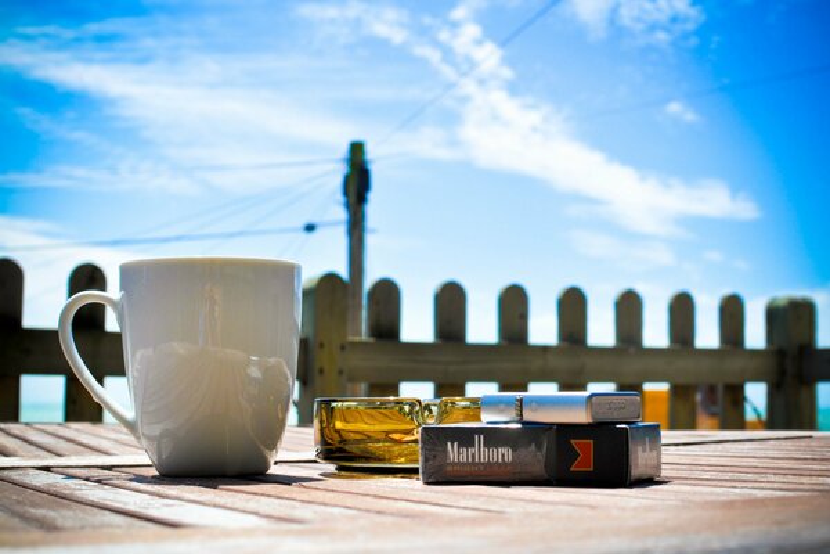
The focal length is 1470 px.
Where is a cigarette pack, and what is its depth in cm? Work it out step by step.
Pixel: (540, 452)
Endpoints: (421, 452), (659, 452)
Size in the image = 659 − 421 = 238 px
Real size ≈ 9.6 cm
Distance = focal length × real size ÷ size in the image = 1470 × 9.6 ÷ 238 = 59.3 cm
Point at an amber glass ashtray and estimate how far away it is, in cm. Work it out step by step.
Pixel: (382, 428)
Endpoints: (314, 439), (480, 412)
Size in the image = √((480 − 314)² + (439 − 412)²) = 168 px
Real size ≈ 7.3 cm
Distance = focal length × real size ÷ size in the image = 1470 × 7.3 ÷ 168 = 63.9 cm
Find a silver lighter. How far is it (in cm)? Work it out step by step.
Pixel: (562, 407)
Endpoints: (482, 407), (641, 406)
Size in the image = √((641 − 482)² + (407 − 406)²) = 159 px
Real size ≈ 6.5 cm
Distance = focal length × real size ÷ size in the image = 1470 × 6.5 ÷ 159 = 60.1 cm
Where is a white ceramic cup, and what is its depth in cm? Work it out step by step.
Pixel: (202, 360)
Endpoints: (180, 258), (224, 474)
Size in the image = √((224 − 180)² + (474 − 258)²) = 220 px
Real size ≈ 9.5 cm
Distance = focal length × real size ÷ size in the image = 1470 × 9.5 ÷ 220 = 63.5 cm
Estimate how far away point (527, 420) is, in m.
0.61
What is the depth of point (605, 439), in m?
0.59
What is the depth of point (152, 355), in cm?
63.0
